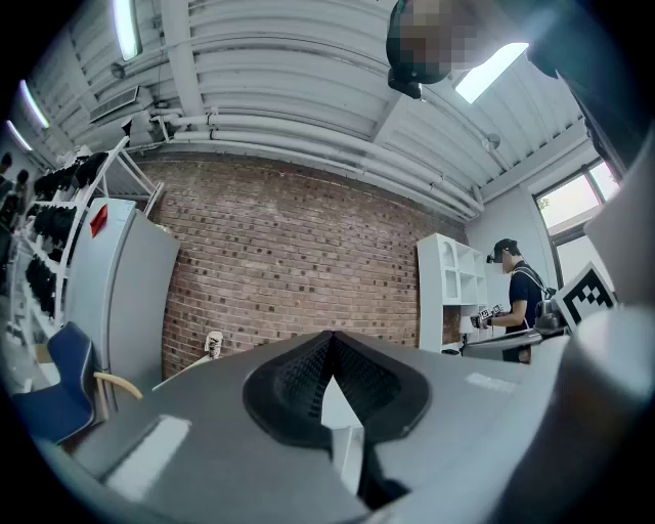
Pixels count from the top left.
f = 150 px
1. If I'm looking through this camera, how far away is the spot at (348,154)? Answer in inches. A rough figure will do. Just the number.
49
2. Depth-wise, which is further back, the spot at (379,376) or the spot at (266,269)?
spot at (266,269)
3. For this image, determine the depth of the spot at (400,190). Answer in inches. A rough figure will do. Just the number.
65
